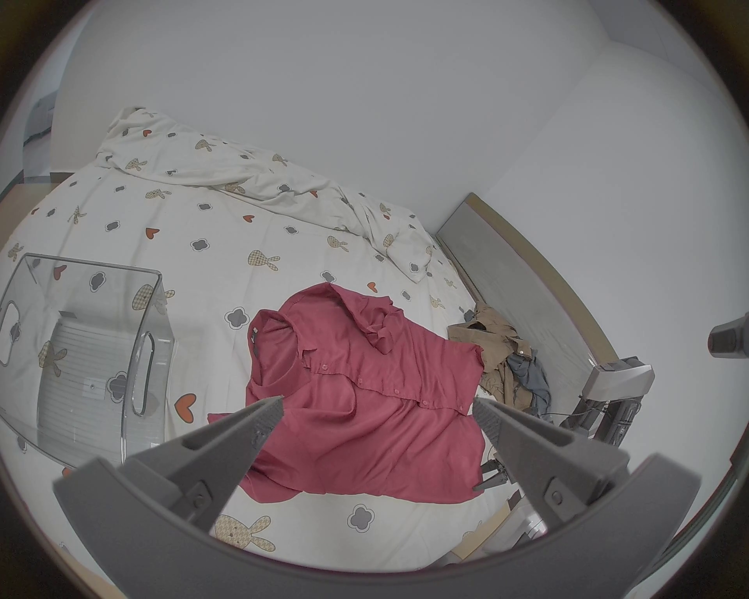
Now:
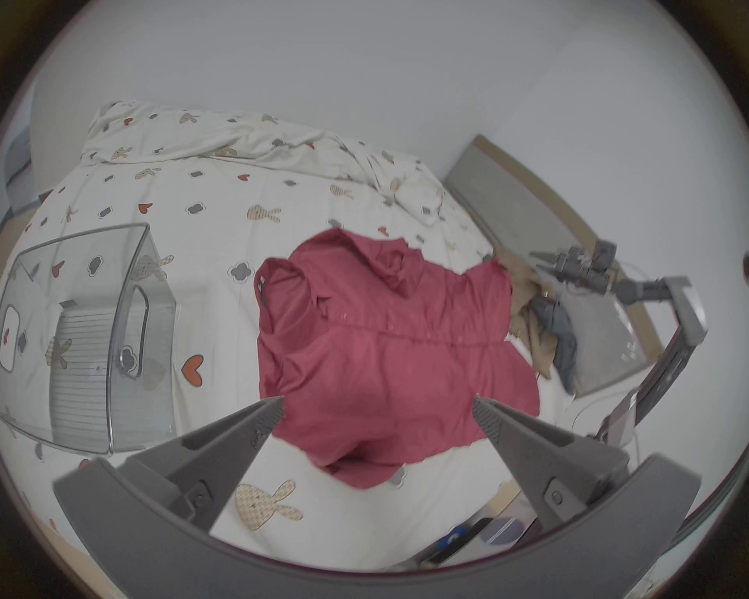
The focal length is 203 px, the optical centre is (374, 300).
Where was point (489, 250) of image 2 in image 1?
[472, 307]
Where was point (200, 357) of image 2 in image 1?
[193, 396]
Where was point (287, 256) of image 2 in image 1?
[278, 308]
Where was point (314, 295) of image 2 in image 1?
[300, 348]
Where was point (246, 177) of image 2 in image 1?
[251, 218]
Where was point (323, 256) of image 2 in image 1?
[312, 309]
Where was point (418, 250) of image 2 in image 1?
[400, 310]
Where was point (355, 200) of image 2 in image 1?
[349, 253]
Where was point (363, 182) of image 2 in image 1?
[359, 234]
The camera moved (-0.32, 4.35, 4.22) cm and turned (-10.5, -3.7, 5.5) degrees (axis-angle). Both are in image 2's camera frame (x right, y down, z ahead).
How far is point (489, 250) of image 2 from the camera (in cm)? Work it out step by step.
In image 1: (472, 307)
Lens distortion: too large to triangulate
Depth by eye ≈ 89.1 cm
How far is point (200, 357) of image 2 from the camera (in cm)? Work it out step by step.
In image 1: (193, 396)
Lens distortion: too large to triangulate
Depth by eye ≈ 22.2 cm
